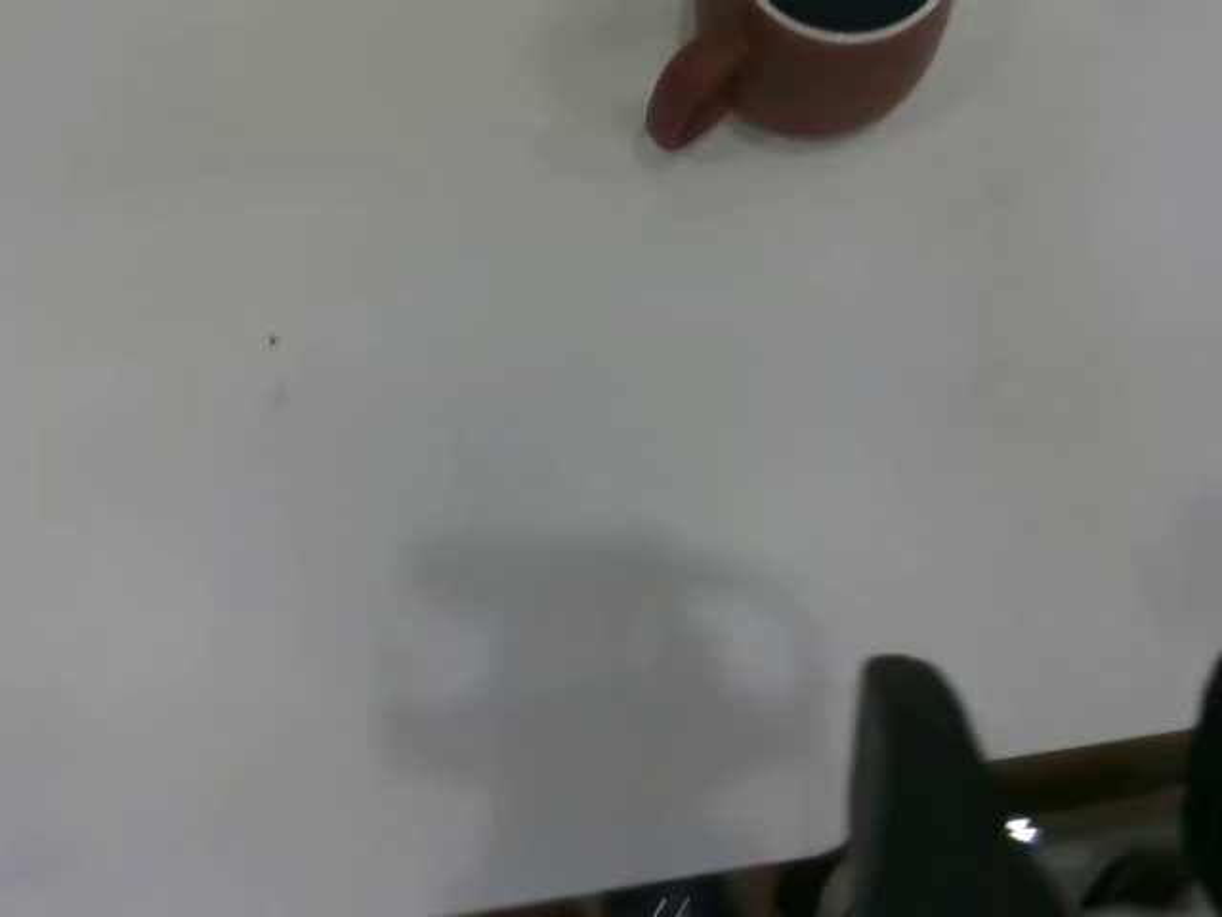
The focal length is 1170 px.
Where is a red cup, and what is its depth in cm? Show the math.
Location: (810, 67)
Endpoints: (661, 75), (923, 75)
Size in pixels = 923 - 661 = 262 px
Actual size ≈ 9.8 cm
Distance from the camera = focal length × actual size / size in pixels = 1170 × 9.8 / 262 = 43.8 cm
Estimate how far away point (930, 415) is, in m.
0.457
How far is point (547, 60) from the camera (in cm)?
47.7
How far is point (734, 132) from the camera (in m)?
0.471
